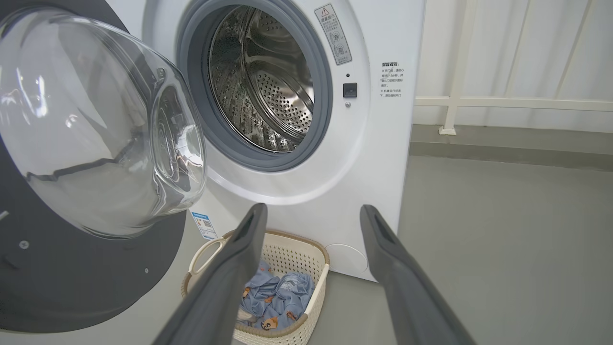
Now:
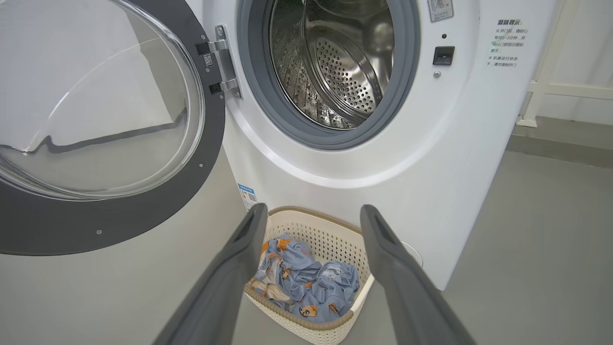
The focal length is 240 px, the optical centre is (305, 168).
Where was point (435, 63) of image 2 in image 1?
[344, 96]
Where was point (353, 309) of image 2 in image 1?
[307, 312]
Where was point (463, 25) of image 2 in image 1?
[360, 67]
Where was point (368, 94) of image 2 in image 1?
[308, 118]
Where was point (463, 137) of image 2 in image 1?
[375, 152]
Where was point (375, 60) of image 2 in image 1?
[310, 89]
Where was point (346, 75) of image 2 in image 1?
[288, 103]
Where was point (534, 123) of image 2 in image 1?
[453, 132]
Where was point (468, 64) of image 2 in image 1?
[368, 96]
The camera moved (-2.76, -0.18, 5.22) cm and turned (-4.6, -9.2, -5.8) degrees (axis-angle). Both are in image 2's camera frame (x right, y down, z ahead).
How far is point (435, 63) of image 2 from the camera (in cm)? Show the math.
In image 1: (344, 96)
Lens distortion: small
Without the rotation = (344, 96) rotated by (4.6, 9.2, 5.8) degrees = (395, 77)
Shift in x = 395 - 435 = -40 px
Pixels from centre = 395 - 305 = 90 px
Depth = (focal length * move right - pixels from centre * move ahead) / shift = (240 * (-2.76) - 90 * 5.22) / (-40) = (-662.4 - 469.8) / (-40) = -1132.2 / (-40) = 28.3 cm
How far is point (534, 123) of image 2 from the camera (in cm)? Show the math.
In image 1: (453, 132)
Lens distortion: too large to triangulate
Estimated depth ≈ 88.0 cm
